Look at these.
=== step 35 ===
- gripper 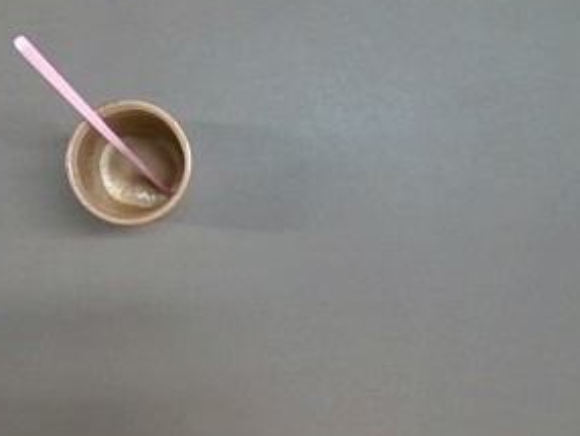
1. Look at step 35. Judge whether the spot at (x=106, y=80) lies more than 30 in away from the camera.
No.
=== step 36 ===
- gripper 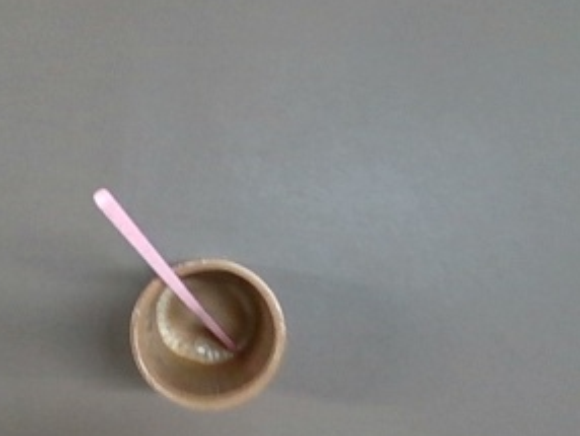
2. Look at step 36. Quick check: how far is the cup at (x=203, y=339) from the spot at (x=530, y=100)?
10.7 in.
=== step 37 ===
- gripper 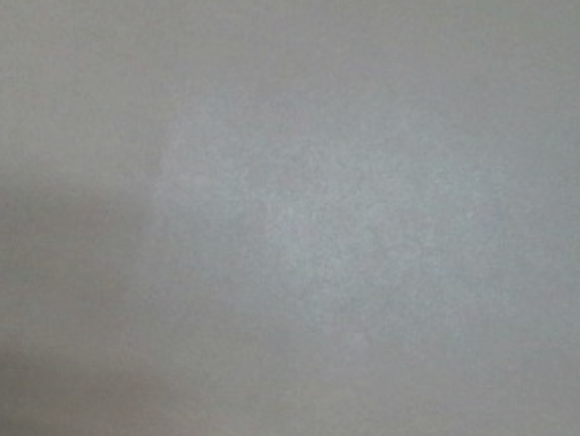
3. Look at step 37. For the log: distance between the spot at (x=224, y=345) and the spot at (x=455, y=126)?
5.4 in.
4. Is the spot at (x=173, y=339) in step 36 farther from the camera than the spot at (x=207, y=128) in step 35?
No.
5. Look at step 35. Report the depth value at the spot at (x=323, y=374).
25.7 in.
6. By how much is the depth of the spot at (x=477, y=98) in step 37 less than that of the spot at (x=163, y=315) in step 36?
5.8 in.
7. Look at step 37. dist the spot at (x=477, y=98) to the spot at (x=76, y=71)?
6.7 in.
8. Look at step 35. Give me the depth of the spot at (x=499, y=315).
26.2 in.
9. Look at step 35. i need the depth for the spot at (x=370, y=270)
25.7 in.
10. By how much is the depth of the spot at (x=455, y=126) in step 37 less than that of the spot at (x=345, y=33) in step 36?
7.6 in.
